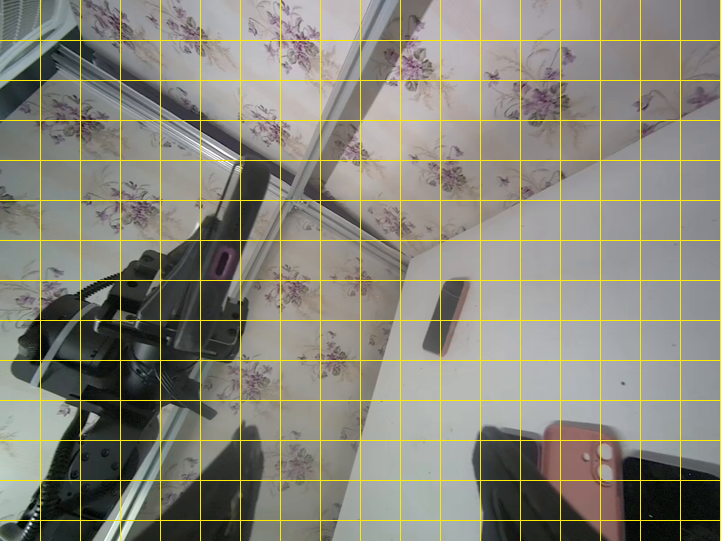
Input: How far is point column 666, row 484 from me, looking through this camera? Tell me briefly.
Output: Maybe 9.6 inches.
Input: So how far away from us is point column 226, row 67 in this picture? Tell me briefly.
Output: Close to 25.4 inches.
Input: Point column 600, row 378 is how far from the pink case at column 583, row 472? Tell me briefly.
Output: I'd say 3.6 inches.
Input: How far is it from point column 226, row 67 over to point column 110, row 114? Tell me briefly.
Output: It's about 12.2 inches.
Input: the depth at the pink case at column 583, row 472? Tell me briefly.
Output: Roughly 11.9 inches from the viewpoint.
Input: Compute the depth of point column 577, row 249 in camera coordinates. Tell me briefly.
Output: Its depth is about 16.5 inches.
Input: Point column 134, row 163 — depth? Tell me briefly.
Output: Depth: 27.9 inches.
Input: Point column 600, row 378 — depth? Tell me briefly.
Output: Maybe 12.9 inches.
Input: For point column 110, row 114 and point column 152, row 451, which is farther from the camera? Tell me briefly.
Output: That would be point column 110, row 114.
